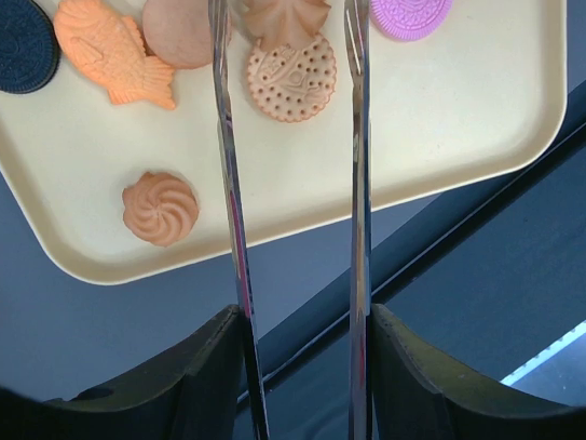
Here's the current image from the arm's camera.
**Suppose you stand behind the camera facing the same way. Which shoulder, right or left, is the tray @ (467, 100) farther from?**
left

**A tool is carried from the orange cookie @ (290, 81) straight over to the black cookie @ (5, 45). Does it head right or left in the picture?**
left

**Which way would you flick the orange cookie @ (290, 81), right or left from the camera's view, to shrink its gap to the black cookie @ (5, 45)?**
left

